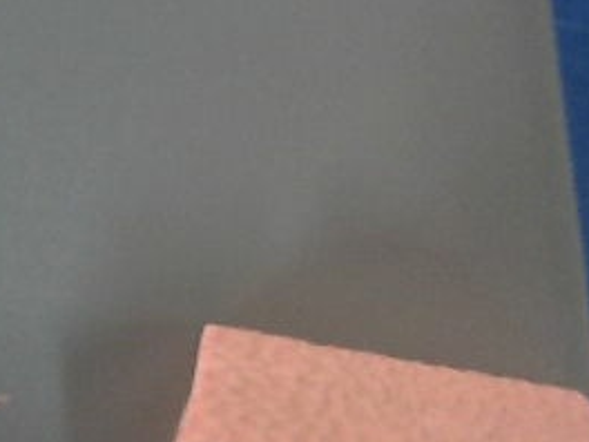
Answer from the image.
Estimate the camera's range to point <384, 188>. [m] Just the number.
0.164
Which would the camera see as farther away: point <14, 228> or point <491, 440>?
point <14, 228>
How far off is point <14, 228> from point <262, 371> (m)? Just the number.
0.046
If I'm looking through this camera, how far away is point <52, 277> (m)? Just the number.
0.165
How far off is point <384, 188> from point <52, 277> (m)? Just the number.
0.054
From the camera, how far is point <262, 371> (m)? Just the number.
0.149
How far from the camera would you say point <97, 56> is (m)? Just the number.
0.161
